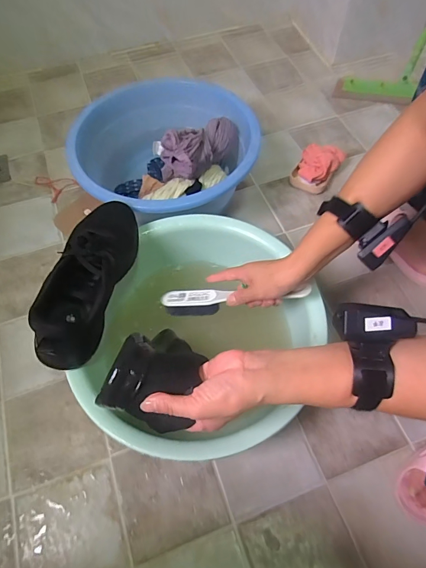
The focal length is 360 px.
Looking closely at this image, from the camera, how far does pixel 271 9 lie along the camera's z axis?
1220 millimetres

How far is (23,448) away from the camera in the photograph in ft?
1.910

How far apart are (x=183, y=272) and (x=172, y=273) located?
2.1 cm

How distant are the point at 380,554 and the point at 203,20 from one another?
4.679 feet

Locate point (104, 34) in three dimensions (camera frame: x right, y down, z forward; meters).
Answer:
(-0.329, -0.755, 1.120)

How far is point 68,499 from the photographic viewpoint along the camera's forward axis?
54.5 centimetres

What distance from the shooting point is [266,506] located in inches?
21.08

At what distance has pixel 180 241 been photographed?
2.142 feet

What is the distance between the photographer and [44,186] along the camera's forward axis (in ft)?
2.866

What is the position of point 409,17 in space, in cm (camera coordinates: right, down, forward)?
(56.0, -75.6, 105.1)

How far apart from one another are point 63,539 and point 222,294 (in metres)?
0.431

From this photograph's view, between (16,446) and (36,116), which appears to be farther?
(36,116)

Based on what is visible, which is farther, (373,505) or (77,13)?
(77,13)

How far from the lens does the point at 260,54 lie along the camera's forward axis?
3.747ft

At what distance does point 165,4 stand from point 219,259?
92.0 centimetres

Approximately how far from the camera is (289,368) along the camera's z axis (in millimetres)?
349

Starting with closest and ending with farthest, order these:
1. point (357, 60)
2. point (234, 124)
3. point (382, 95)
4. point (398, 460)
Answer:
1. point (398, 460)
2. point (234, 124)
3. point (382, 95)
4. point (357, 60)

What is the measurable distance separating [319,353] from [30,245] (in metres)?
0.679

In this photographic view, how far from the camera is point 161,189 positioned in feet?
2.381

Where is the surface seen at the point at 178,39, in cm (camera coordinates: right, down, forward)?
(-10.9, -78.1, 118.3)

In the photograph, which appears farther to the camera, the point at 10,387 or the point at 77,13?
the point at 77,13

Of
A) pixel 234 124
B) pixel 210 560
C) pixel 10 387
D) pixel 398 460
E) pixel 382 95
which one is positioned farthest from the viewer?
pixel 382 95

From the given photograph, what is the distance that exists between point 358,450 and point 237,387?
1.144 feet
